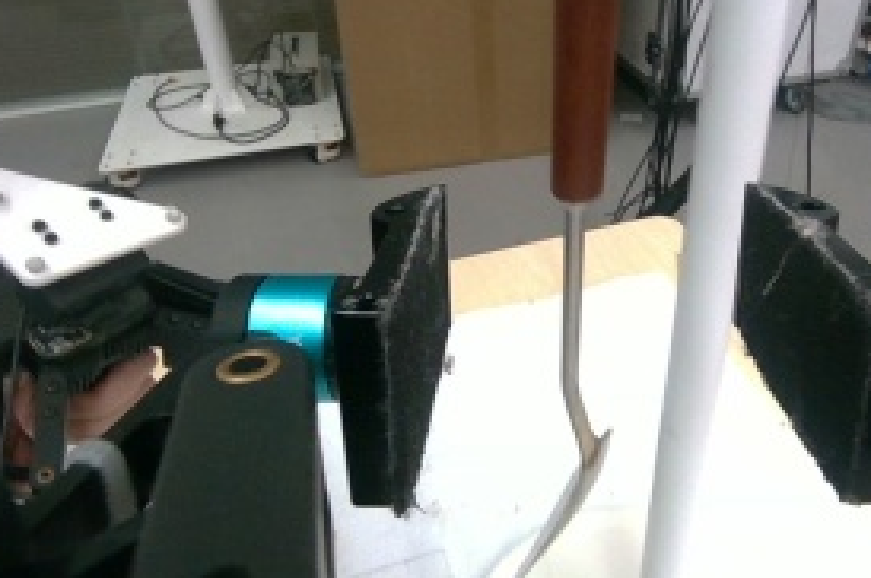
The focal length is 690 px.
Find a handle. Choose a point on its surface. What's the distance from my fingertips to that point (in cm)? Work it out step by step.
Where the fingertips would meet: pixel (579, 255), depth ~ 11.2 cm
Handle: pixel (596, 42), depth ~ 18.9 cm
Forward = object depth - fingertip depth = 18.9 - 11.2 = 7.7 cm
Right of the fingertips ~ 1.1 cm
Down from the fingertips ~ -5.3 cm
Straight-line distance = sqrt(forward**2 + right**2 + down**2) = sqrt(7.7**2 + 1.1**2 + (-5.3)**2) = 9.4 cm
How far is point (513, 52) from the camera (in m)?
1.95
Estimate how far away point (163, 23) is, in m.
2.37
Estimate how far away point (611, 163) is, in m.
2.12
